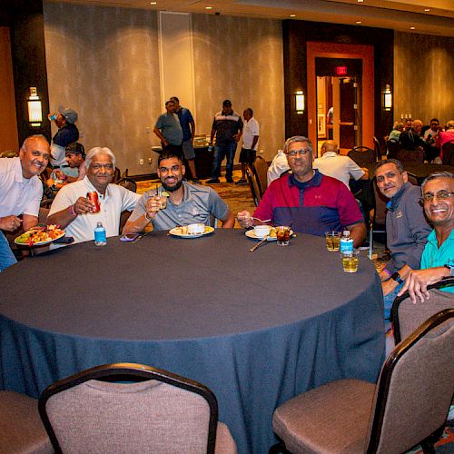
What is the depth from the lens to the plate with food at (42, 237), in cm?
329.5
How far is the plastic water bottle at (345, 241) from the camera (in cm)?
276.6
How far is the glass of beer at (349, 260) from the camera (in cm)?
263.7
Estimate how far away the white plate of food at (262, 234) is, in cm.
335.0
